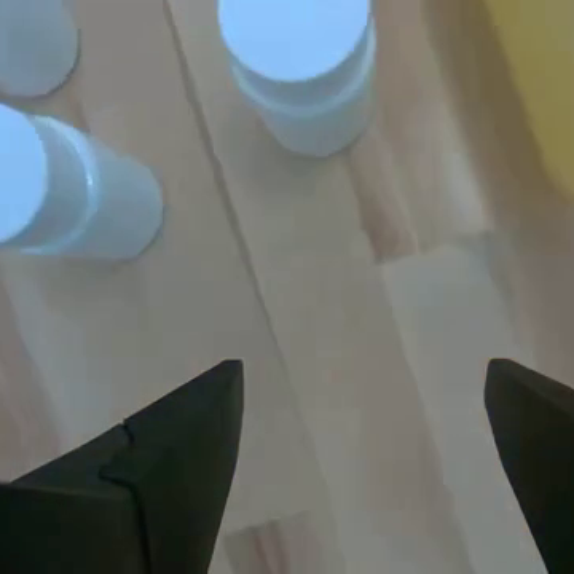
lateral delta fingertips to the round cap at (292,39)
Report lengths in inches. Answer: 0.6 in left to line up with the round cap at (292,39).
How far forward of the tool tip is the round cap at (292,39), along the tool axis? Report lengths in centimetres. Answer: Estimated 3.5 cm.
